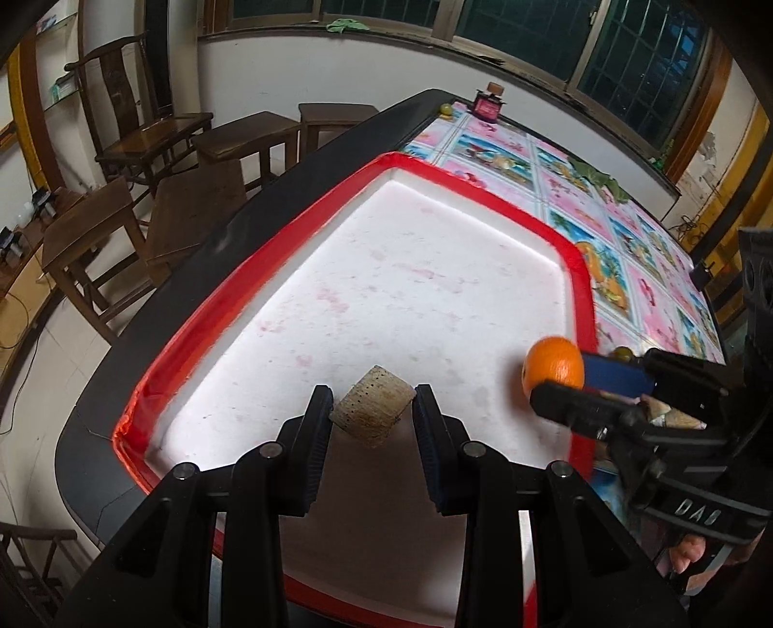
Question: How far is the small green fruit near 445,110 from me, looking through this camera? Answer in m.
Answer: 0.442m.

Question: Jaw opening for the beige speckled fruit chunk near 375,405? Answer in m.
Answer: 0.022m.

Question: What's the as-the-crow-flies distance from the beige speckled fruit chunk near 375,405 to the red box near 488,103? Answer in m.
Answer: 0.633m.

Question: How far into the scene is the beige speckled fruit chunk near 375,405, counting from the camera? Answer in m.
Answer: 0.104m.

